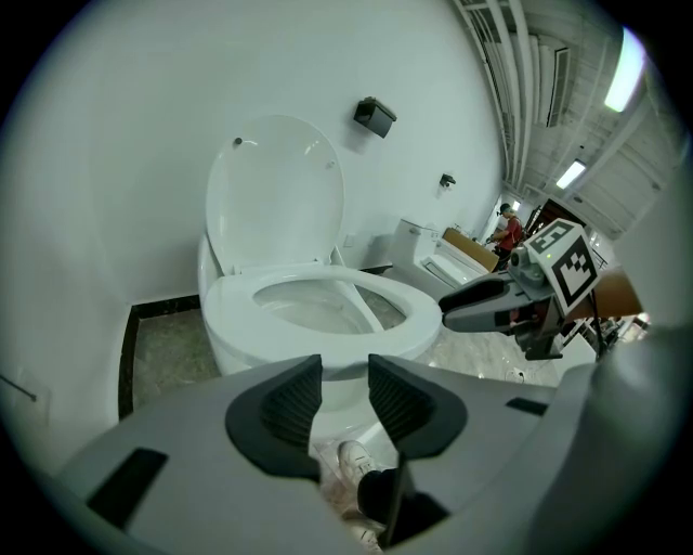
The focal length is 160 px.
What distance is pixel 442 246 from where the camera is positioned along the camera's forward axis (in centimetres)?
155.8

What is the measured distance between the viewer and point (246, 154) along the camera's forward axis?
284mm

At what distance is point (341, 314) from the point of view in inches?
20.14

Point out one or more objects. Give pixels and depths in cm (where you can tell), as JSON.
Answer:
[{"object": "lid", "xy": [276, 189], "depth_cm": 36.9}, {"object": "black box", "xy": [374, 115]}]

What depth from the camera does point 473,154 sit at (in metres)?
1.348

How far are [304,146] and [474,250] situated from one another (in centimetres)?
224.5

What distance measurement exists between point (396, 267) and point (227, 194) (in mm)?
1063

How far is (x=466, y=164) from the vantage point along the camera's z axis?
4.498ft

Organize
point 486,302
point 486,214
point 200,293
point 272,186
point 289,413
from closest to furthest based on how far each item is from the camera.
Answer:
point 289,413 < point 486,302 < point 200,293 < point 272,186 < point 486,214

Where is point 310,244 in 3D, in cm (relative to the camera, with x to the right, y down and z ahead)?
(-10.3, -9.8, 49.0)

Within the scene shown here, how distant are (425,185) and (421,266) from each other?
750 mm

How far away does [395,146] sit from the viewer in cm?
81.1

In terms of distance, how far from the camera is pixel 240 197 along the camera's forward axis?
32.2cm

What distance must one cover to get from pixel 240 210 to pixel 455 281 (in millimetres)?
1027

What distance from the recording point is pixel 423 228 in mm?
950

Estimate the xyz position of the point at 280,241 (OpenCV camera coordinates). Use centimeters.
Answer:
(-17.5, -9.8, 43.2)

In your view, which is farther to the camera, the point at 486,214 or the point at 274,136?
the point at 486,214

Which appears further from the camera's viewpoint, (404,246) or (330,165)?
(404,246)
